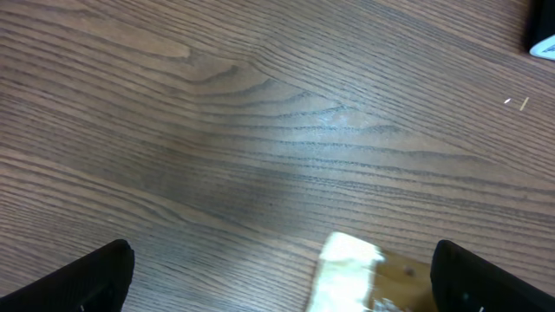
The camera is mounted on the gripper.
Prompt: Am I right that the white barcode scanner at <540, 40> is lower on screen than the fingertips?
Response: No.

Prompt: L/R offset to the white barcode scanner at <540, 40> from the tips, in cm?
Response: Roughly 21.7 centimetres to the right for the white barcode scanner at <540, 40>.

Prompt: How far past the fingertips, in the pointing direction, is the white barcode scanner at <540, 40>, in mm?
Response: Roughly 180 millimetres.

